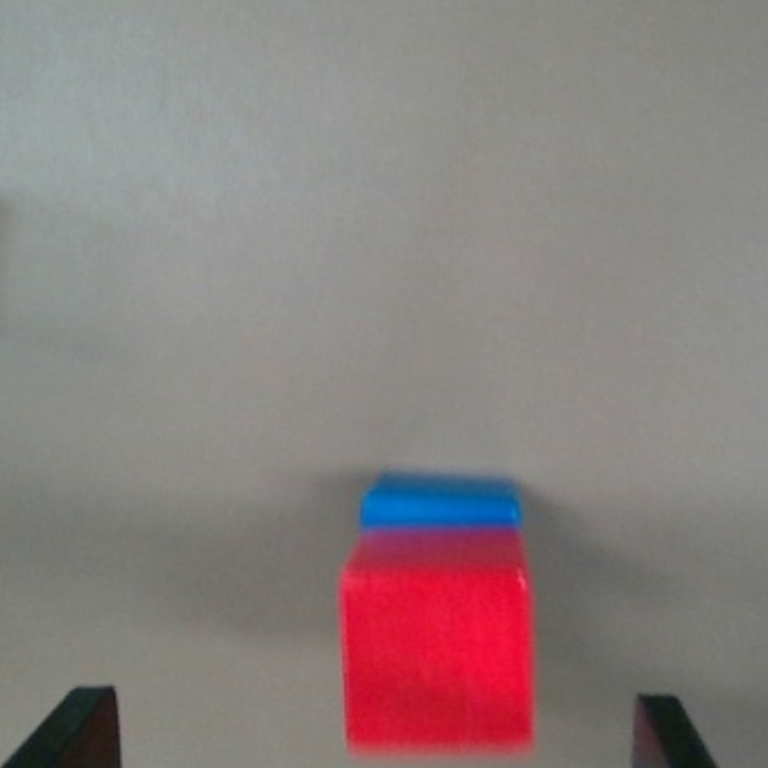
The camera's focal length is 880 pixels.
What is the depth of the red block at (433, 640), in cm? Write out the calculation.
Real size ~ 4.6 cm
Edge pixels: (343, 640), (531, 640)
Size in the image = 531 - 343 = 188 px
Distance = focal length * real size / size in the image = 880 * 4.6 / 188 = 21.5 cm
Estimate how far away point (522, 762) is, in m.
0.328
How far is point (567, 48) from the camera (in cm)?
30.2
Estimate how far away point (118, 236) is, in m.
0.316
